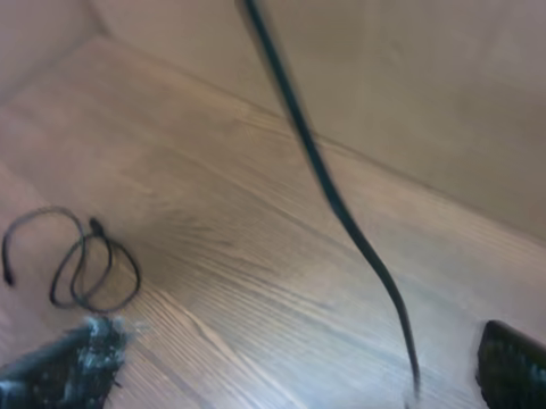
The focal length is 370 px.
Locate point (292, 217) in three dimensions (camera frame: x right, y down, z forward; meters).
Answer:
(0.034, 0.021, 0.609)

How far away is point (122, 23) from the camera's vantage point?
0.84 meters

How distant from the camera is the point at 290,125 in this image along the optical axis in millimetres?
710

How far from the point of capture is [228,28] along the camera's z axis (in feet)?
2.03

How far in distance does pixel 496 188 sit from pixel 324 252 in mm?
268

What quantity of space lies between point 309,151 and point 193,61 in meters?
0.32

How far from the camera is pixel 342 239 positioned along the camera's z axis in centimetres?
57.7

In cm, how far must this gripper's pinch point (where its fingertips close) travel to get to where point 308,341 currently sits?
44.4

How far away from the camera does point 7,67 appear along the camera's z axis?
85.5cm

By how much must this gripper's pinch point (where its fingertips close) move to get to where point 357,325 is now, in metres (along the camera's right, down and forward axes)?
(0.111, 0.135, 0.414)

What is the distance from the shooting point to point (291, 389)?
0.48 m

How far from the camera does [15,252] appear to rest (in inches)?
25.85

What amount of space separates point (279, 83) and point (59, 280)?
479mm

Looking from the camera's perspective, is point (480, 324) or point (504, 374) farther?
point (480, 324)

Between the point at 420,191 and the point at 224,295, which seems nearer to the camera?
the point at 224,295

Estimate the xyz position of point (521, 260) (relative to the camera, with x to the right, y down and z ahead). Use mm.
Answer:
(368, 84, 515)

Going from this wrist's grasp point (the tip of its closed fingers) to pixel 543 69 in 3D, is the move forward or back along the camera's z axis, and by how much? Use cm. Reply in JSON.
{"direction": "forward", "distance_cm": 25.2}

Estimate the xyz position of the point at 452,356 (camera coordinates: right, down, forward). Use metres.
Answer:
(0.238, 0.201, 0.469)

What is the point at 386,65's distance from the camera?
1.535 ft

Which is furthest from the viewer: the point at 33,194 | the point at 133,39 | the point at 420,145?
the point at 133,39

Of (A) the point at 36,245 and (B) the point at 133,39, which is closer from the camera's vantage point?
(A) the point at 36,245

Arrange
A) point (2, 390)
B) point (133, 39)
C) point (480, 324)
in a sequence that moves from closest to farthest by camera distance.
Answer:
point (2, 390) < point (480, 324) < point (133, 39)

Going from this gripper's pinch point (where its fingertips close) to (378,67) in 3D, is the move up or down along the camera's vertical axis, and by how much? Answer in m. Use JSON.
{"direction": "up", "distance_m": 0.217}

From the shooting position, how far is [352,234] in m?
0.58

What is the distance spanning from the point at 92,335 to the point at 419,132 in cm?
51.9

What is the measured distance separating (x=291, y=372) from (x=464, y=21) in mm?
467

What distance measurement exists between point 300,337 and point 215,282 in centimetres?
15.5
